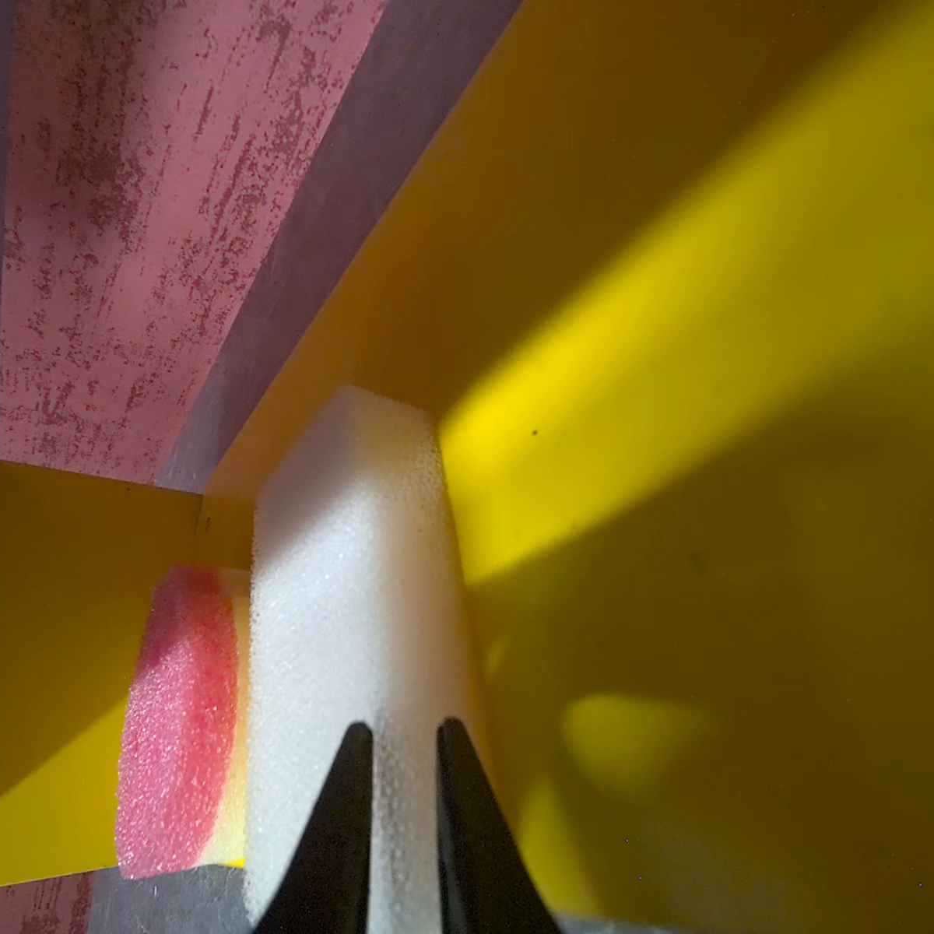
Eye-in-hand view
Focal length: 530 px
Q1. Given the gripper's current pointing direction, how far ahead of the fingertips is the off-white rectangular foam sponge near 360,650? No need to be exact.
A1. 0.02 metres

